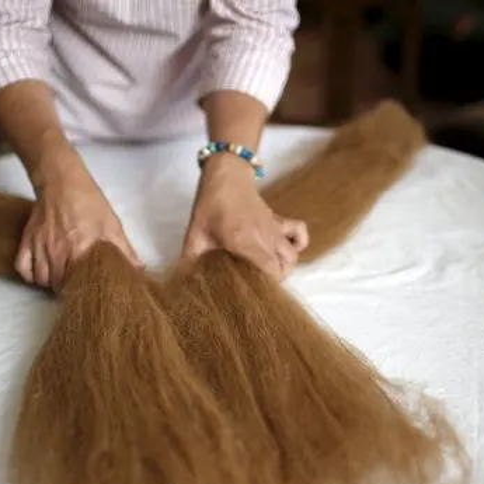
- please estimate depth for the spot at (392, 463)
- 95.0 cm
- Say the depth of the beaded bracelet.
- 122.8 cm
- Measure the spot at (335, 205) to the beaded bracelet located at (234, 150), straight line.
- 11.8 cm
